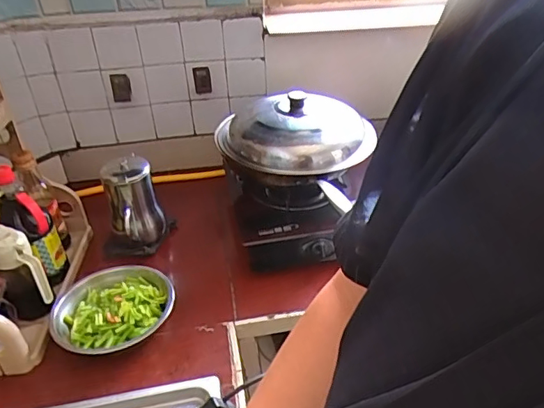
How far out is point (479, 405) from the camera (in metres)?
0.177

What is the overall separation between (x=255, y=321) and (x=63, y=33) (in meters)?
1.117

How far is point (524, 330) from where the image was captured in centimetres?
16.9

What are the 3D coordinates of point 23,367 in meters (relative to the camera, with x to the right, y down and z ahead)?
(-0.459, 0.302, 0.947)

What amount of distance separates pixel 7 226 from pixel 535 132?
1.026 m

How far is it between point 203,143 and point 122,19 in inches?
19.38

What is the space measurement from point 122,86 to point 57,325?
0.847 meters

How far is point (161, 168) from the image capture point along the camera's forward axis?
1.685 m

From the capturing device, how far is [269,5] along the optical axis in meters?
1.422

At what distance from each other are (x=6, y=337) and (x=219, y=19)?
0.964 m

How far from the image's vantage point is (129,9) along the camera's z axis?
174.3 cm

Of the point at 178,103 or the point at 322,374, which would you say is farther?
the point at 178,103

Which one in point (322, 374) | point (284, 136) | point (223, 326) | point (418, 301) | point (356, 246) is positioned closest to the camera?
point (418, 301)

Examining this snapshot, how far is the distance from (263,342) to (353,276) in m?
0.724

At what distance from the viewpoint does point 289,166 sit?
1.099m

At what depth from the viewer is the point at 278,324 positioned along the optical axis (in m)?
1.005

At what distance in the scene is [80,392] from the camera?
0.870 m

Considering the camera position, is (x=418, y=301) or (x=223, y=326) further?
(x=223, y=326)

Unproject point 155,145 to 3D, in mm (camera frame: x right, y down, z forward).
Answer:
(-384, -193, 1665)

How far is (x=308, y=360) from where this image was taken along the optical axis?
16.09 inches

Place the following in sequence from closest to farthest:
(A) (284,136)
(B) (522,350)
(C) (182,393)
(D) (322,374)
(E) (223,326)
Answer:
(B) (522,350) < (D) (322,374) < (C) (182,393) < (E) (223,326) < (A) (284,136)

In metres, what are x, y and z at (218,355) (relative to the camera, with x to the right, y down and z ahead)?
(-0.098, 0.280, 0.920)

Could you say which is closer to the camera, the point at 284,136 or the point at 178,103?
the point at 284,136
